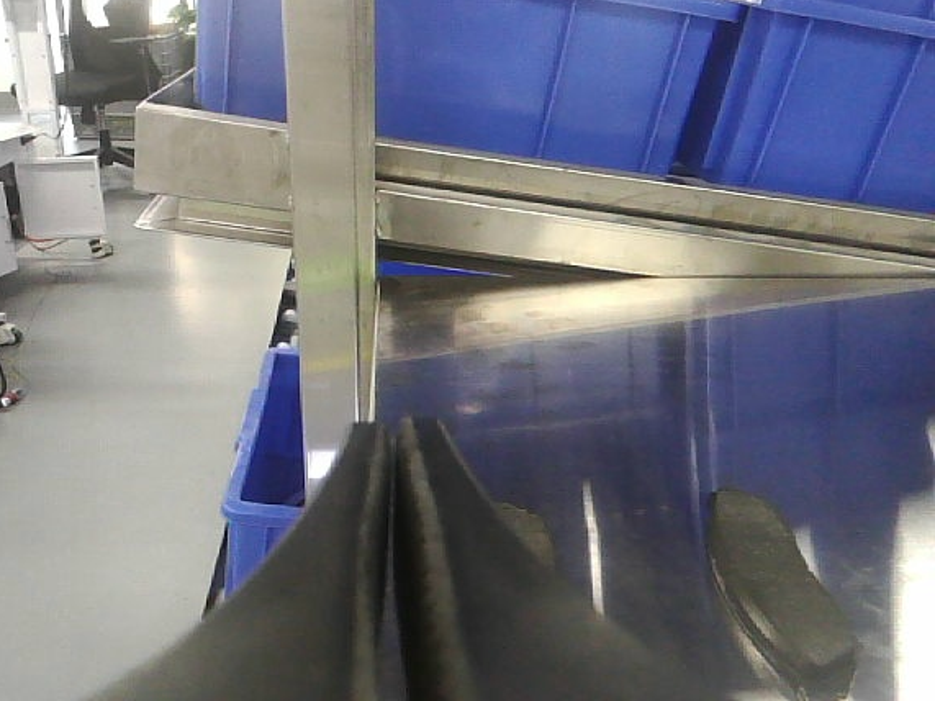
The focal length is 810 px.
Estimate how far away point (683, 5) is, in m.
0.684
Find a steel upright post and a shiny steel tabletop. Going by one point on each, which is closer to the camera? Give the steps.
Steel upright post: at (329, 161), depth ~ 60.2 cm
Shiny steel tabletop: at (624, 392), depth ~ 47.9 cm
Depths: 47.9 < 60.2
Answer: shiny steel tabletop
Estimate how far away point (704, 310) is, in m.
0.595
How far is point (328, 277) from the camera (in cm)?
63.4
